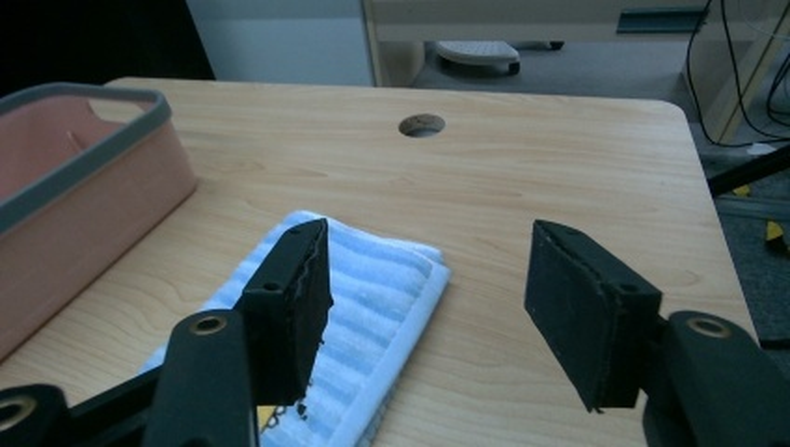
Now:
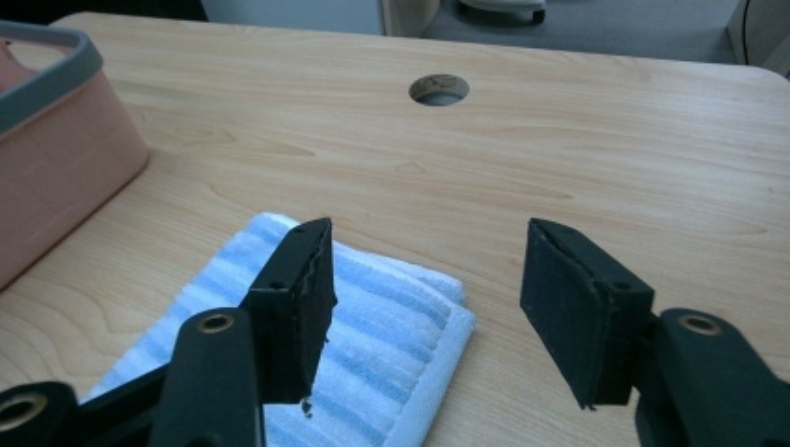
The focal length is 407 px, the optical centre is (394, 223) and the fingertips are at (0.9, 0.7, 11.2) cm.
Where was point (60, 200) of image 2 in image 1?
[138, 212]
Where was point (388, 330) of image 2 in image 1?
[389, 279]
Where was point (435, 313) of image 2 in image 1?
[421, 267]
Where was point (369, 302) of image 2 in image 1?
[375, 263]
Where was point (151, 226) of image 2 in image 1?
[204, 230]
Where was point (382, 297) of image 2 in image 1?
[384, 259]
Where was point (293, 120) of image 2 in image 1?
[308, 152]
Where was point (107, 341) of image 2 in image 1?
[181, 307]
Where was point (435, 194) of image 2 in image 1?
[420, 198]
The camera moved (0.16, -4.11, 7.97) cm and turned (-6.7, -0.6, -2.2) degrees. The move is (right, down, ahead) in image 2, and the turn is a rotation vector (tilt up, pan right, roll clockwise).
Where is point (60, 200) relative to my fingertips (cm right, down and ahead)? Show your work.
Same point in image 1: (138, 212)
Lens distortion: small
With the camera's turn undone = (138, 212) rotated by (6.7, 0.6, 2.2) degrees = (143, 154)
Disparity in x = 143 - 60 = 83 px
Pixels from centre = 143 - 394 = -251 px
Depth = (focal length * move right - pixels from centre * move ahead) / disparity = (407 * 0.16 - (-251) * 7.97) / 83 = (65.12 - (-2000.47)) / 83 = 2065.59 / 83 = 24.9 cm
Right of the camera ≈ -20.7 cm
Down from the camera ≈ -1.4 cm
From the fingertips = (right, down, depth) - fingertips = (-20.7, -1.4, 24.9) - (0.9, 0.7, 11.2) = (-21.6, -2.1, 13.7) cm
If I closed now, would that point be between the fingertips? no
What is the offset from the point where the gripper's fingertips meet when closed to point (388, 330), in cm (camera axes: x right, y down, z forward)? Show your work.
Same point in image 1: (389, 279)
Lens distortion: small
With the camera's turn undone = (389, 279) rotated by (6.7, 0.6, 2.2) degrees = (392, 231)
Disparity in y = 231 - 330 = -99 px
Pixels from centre = 231 - 223 = 8 px
Depth = (focal length * move down - pixels from centre * move ahead) / disparity = (407 * (-4.11) - 8 * 7.97) / (-99) = (-1672.77 - 63.76) / (-99) = -1736.53 / (-99) = 17.5 cm
Right of the camera = (x - centre x) * depth / focal length = (388 - 394) * 17.5 / 407 = -0.3 cm
Down from the camera = (y - centre y) * depth / focal length = (330 - 223) * 17.5 / 407 = 4.6 cm
From the fingertips = (right, down, depth) - fingertips = (-0.3, 4.6, 17.5) - (0.9, 0.7, 11.2) = (-1.2, 3.9, 6.3) cm
If I closed now, would that point be between the fingertips? no
